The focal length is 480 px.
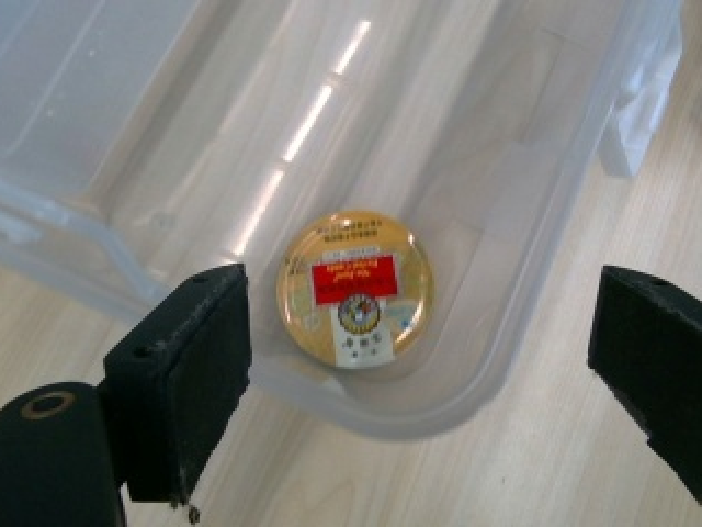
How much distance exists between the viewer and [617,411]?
223mm

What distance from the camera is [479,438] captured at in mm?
222

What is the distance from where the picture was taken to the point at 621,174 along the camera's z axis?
0.190 m

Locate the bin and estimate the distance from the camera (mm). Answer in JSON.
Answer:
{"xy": [573, 165], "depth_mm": 245}

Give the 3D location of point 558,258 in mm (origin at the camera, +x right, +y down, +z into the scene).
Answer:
(106, -3, 238)

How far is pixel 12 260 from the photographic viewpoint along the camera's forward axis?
245 millimetres

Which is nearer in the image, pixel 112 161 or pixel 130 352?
pixel 130 352

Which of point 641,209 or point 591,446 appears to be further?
point 641,209

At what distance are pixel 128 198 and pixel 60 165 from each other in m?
0.040

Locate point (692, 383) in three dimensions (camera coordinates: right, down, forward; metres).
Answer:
(0.053, 0.018, 0.070)

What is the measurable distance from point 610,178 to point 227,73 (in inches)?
8.39

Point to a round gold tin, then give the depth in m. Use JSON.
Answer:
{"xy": [354, 290], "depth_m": 0.210}

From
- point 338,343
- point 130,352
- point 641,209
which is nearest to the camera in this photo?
point 130,352

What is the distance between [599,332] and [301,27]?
23.7 cm

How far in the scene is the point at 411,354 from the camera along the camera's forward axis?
230 mm

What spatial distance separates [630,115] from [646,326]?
12.0 cm

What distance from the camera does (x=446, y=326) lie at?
0.232 meters

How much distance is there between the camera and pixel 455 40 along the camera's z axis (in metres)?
0.261

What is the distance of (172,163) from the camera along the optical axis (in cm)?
25.2
